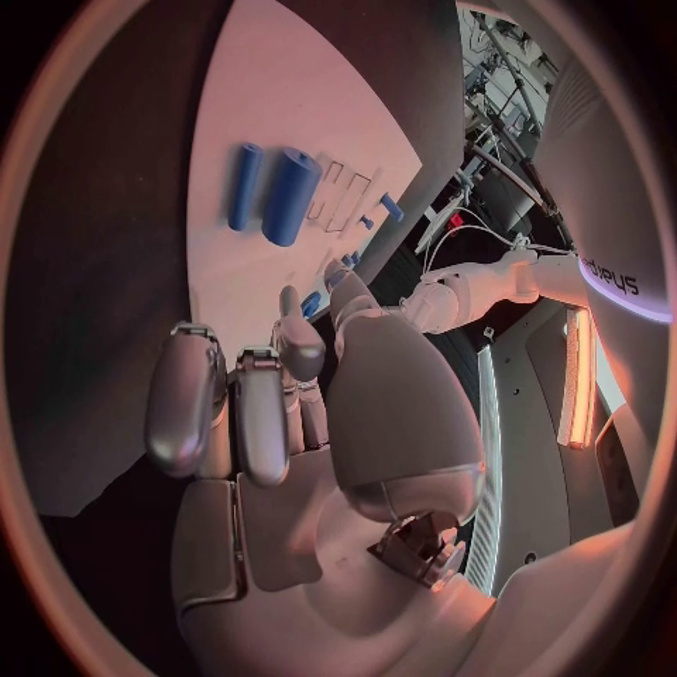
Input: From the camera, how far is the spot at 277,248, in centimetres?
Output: 19.7
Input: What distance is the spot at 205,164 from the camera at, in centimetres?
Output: 8.0
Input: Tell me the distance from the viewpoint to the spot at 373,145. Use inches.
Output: 6.7
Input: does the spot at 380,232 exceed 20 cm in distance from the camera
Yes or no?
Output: Yes
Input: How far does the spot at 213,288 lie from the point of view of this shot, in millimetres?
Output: 161
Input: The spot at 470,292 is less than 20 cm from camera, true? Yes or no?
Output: No
